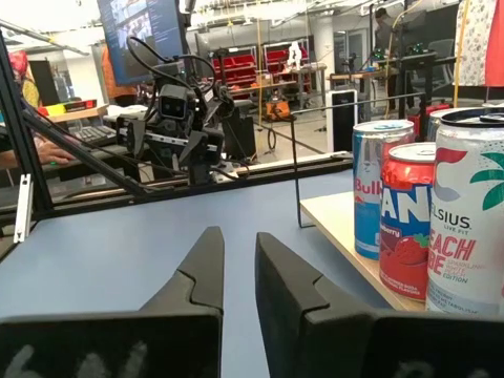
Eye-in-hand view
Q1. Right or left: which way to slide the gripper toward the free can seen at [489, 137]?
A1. right

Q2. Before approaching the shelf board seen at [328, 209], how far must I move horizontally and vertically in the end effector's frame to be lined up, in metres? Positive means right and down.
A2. 0.16, 0.14

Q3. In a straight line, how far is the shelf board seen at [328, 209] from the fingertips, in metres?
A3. 0.41

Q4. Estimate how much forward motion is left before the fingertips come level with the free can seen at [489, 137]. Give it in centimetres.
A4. 8

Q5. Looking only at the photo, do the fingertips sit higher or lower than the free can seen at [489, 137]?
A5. lower

